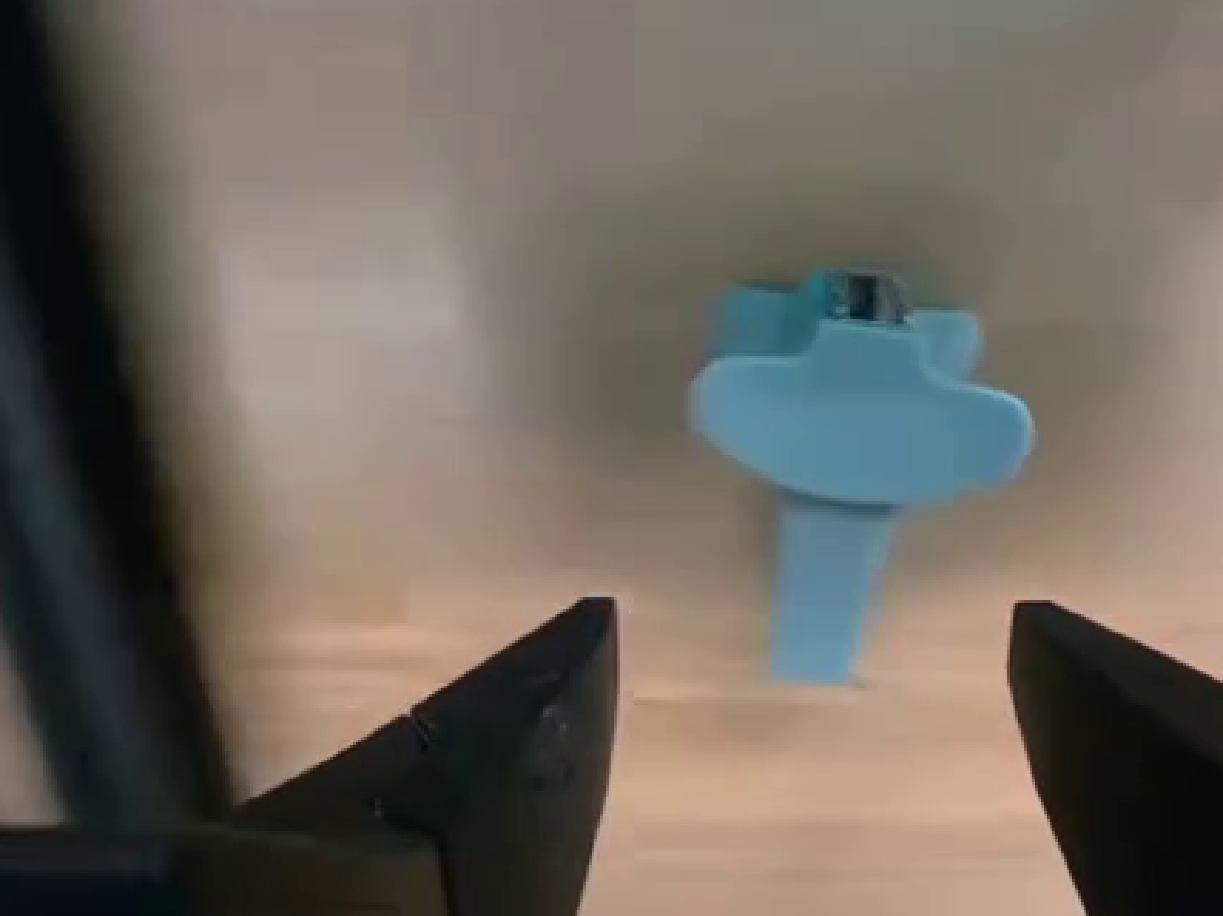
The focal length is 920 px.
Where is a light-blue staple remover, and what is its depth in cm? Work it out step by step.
Position in the image: (854, 445)
Opposite edges: (777, 488), (1026, 406)
Size in pixels = sqrt((1026 - 777)**2 + (488 - 406)**2) = 262 px
True size ~ 2.9 cm
Distance from the camera = focal length * true size / size in pixels = 920 * 2.9 / 262 = 10.2 cm
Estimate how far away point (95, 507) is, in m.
0.137
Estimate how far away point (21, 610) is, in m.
0.137
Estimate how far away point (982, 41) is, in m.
0.115
